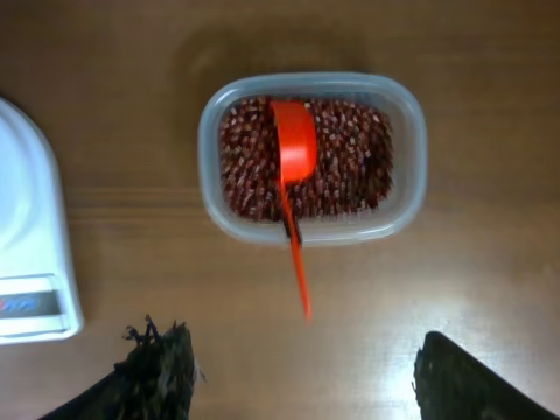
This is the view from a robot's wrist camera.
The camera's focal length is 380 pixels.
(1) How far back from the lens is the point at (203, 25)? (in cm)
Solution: about 32.8 cm
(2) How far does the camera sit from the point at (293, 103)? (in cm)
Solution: about 27.5 cm
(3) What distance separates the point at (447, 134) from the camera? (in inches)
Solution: about 13.1 in
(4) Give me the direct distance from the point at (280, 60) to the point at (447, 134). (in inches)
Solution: about 6.4 in
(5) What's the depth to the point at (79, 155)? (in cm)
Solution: about 34.6 cm
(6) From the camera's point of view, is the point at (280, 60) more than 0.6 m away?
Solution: no
